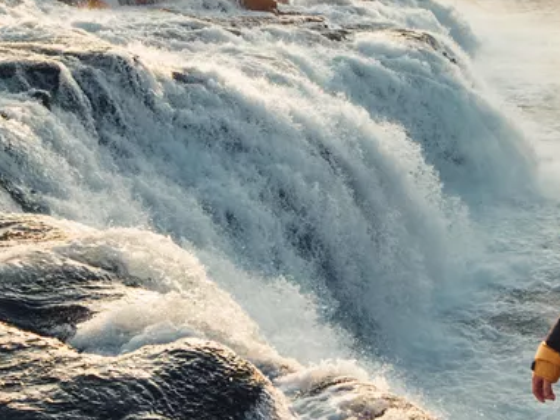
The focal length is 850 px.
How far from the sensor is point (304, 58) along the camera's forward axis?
45.0 ft

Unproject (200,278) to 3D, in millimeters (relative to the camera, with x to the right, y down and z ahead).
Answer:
(-586, 518, 6506)

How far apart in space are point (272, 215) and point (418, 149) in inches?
162

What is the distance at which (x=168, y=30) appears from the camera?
14587mm

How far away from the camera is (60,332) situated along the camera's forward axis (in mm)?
5228

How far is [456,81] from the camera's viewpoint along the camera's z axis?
49.8 feet

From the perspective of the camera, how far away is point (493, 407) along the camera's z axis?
7.78m

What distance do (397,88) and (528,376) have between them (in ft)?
22.9

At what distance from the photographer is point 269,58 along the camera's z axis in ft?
43.7

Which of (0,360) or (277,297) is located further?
(277,297)

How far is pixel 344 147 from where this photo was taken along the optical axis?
36.0 ft

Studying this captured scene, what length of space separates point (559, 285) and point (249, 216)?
410cm

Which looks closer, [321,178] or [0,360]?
[0,360]

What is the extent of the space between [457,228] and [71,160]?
5.71 metres

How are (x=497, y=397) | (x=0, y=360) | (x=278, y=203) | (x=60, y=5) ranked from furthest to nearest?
(x=60, y=5) → (x=278, y=203) → (x=497, y=397) → (x=0, y=360)

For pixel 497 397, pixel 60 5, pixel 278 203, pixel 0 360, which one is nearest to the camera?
pixel 0 360

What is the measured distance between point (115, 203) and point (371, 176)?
3.72m

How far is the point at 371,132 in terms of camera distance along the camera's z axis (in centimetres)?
1162

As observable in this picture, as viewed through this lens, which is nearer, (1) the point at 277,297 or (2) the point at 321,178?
(1) the point at 277,297

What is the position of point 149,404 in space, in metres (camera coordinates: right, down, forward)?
(-0.66, 1.00, 4.44)

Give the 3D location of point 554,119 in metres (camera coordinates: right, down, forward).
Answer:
(6.22, -2.07, 18.76)

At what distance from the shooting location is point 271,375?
528 cm

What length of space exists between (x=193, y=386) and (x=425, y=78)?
10980 millimetres
